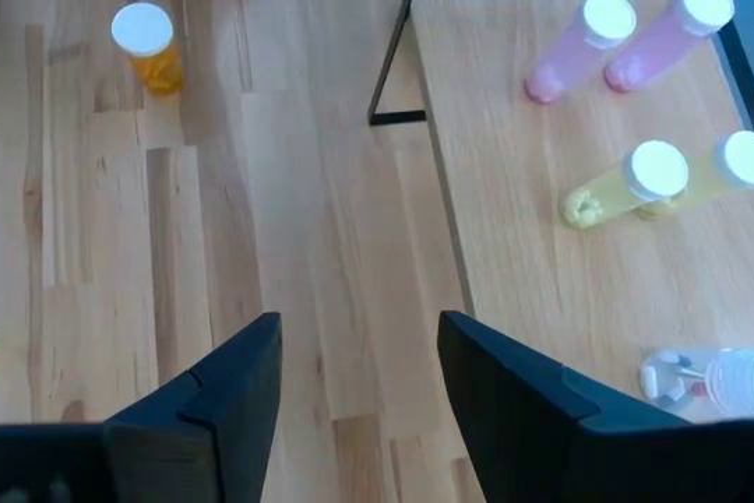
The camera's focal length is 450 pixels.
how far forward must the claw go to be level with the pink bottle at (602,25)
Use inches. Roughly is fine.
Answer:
6 inches in the pointing direction.
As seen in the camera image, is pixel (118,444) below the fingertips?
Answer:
Yes.
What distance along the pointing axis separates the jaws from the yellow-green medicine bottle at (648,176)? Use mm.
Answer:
Roughly 101 millimetres.
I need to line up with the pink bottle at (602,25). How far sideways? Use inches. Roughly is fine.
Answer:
5 inches to the right or so.
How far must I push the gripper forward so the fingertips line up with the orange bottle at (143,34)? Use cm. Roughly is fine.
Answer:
The orange bottle at (143,34): 29 centimetres.
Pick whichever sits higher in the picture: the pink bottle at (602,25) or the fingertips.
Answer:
The pink bottle at (602,25) is higher in the picture.
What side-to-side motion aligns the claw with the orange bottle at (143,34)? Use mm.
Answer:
Something like 154 millimetres to the left.
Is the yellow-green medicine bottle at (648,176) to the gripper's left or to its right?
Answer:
Hmm, right.
